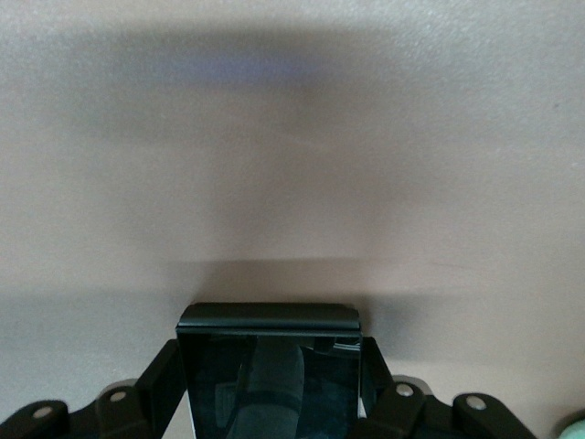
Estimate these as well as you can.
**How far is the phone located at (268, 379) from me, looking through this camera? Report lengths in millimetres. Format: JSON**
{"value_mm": 144}

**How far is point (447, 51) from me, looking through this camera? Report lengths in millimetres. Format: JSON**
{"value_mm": 102}

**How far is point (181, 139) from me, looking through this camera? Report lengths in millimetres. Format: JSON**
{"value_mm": 117}

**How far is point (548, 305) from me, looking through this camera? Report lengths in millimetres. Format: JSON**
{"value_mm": 137}

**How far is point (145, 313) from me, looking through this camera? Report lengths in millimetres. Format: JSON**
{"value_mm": 150}

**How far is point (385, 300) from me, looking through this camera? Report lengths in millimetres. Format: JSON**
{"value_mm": 140}

